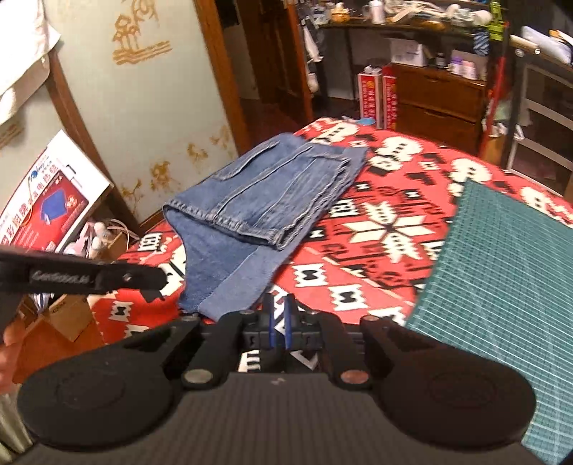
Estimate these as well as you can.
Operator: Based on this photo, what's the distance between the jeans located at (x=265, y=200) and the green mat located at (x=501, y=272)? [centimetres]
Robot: I get 29.0 centimetres.
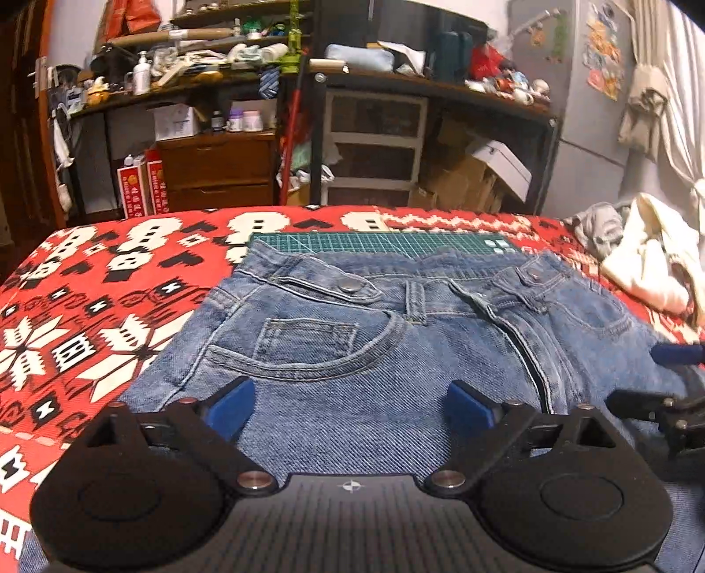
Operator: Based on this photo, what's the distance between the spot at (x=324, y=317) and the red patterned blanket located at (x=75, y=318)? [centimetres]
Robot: I get 20.6 centimetres.
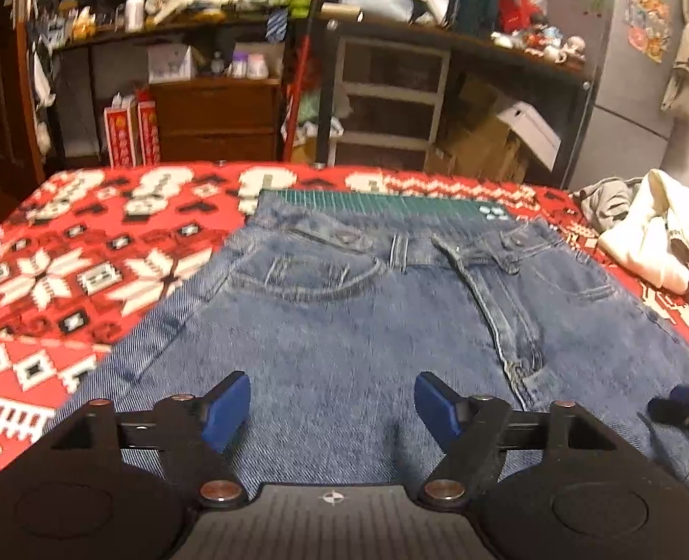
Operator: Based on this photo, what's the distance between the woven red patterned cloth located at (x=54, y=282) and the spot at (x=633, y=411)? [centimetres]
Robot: I get 45.8 centimetres.
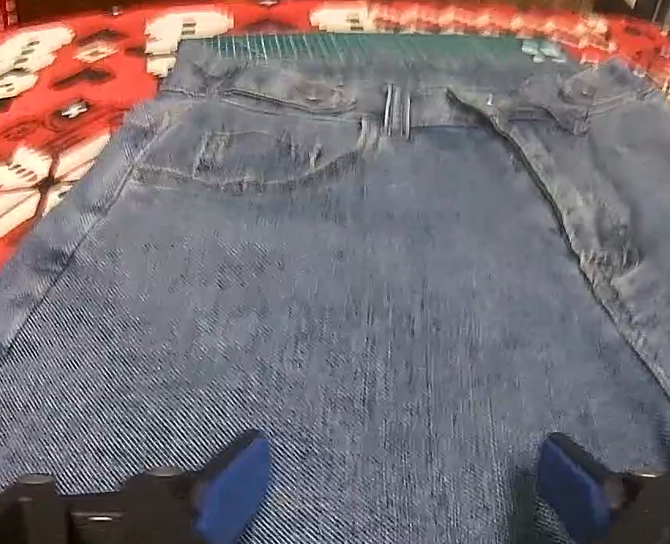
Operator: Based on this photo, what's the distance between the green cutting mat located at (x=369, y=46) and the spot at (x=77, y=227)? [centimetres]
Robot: I get 25.2 centimetres.
